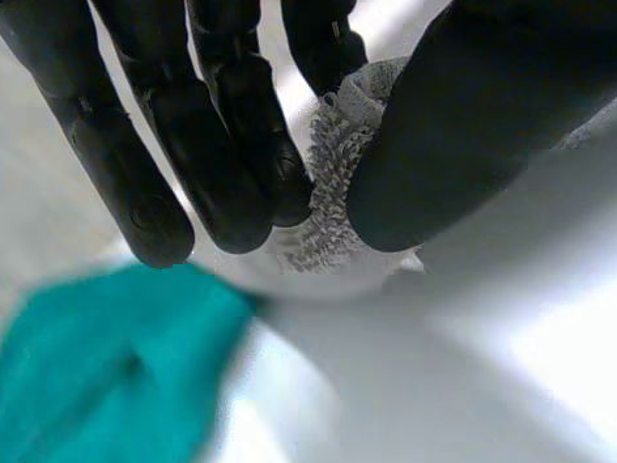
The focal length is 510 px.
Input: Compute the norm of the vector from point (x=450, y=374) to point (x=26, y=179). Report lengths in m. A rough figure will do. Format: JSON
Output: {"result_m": 0.53}
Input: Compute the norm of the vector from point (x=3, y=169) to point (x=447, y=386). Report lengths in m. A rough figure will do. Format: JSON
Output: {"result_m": 0.54}
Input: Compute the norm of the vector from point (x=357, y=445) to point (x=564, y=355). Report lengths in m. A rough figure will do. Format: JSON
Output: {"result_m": 0.09}
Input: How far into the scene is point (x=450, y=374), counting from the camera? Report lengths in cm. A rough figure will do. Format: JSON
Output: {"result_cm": 20}
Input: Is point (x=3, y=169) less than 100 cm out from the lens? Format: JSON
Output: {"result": true}
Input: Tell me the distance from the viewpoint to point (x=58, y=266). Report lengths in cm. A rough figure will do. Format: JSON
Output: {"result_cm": 60}
